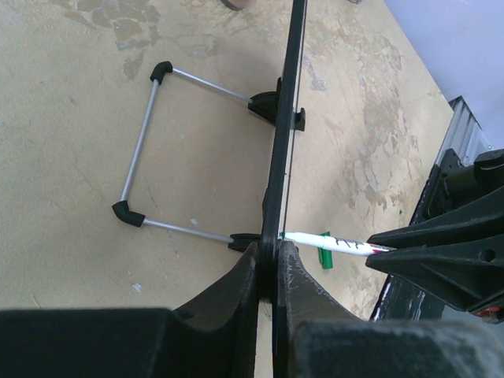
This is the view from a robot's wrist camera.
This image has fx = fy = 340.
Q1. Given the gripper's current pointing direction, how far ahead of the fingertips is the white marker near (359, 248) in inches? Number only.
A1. 2

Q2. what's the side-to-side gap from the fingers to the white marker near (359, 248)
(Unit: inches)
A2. right by 2

